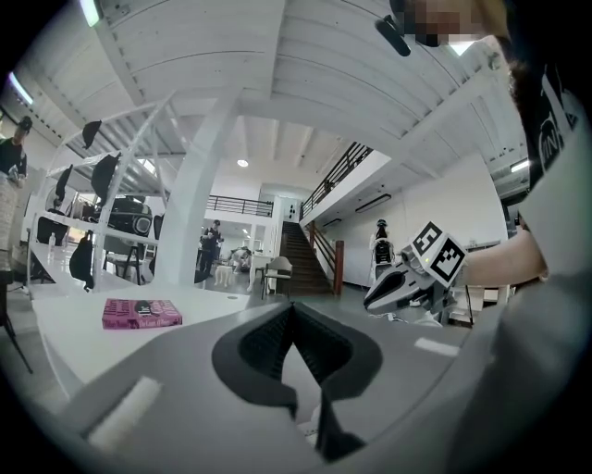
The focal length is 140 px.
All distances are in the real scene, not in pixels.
the spot at (336, 197)–the spot at (289, 267) distance ... 2.16 m
deeper of the spot at (336, 197) and the spot at (289, 267) ... the spot at (336, 197)
the spot at (304, 280) or the spot at (278, 259) in front ... the spot at (278, 259)
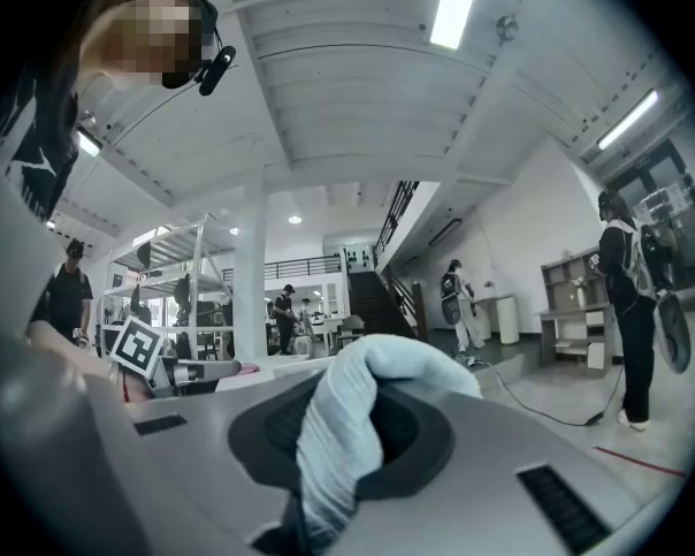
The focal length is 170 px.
the spot at (396, 155)–the spot at (467, 228) distance ... 2.35 m
deeper of the spot at (205, 160) and the spot at (304, 350) ... the spot at (304, 350)
the spot at (241, 143) or the spot at (428, 208) in front ... the spot at (241, 143)
